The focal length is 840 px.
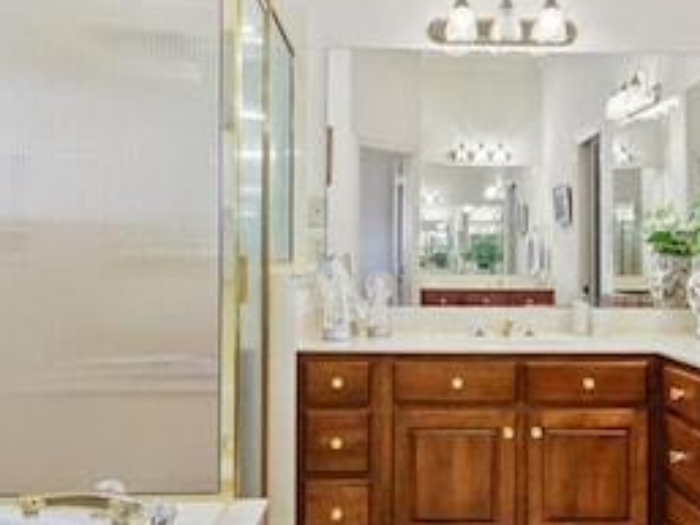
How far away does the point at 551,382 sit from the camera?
9.12 feet

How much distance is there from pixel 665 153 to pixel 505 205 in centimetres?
67

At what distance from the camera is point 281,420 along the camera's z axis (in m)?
2.64

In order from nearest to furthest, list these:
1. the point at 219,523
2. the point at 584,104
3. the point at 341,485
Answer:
the point at 219,523 < the point at 341,485 < the point at 584,104

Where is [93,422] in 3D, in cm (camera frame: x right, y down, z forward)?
(-60, 39, 206)

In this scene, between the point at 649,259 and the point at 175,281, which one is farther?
the point at 649,259

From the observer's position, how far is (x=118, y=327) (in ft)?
6.73

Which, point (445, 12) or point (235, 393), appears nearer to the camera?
point (235, 393)

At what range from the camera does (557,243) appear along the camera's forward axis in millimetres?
3360

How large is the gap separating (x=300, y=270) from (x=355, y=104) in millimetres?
763

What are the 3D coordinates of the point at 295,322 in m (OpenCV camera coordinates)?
(-0.17, 0.20, 2.72)

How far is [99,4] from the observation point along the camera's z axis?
205 cm

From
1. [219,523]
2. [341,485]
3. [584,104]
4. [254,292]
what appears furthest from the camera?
[584,104]

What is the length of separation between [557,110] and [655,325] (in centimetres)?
96

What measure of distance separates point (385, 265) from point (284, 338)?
2.74ft

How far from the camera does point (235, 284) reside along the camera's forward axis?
2088 millimetres

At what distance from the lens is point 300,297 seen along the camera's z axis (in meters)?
2.93

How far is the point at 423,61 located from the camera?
3.39 metres

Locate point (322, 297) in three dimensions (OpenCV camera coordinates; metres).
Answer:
(-0.10, 0.14, 3.29)

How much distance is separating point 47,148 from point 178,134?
0.30m

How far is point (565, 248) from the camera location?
11.0 feet

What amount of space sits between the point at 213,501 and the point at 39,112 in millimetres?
1006

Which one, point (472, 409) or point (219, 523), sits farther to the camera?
point (472, 409)
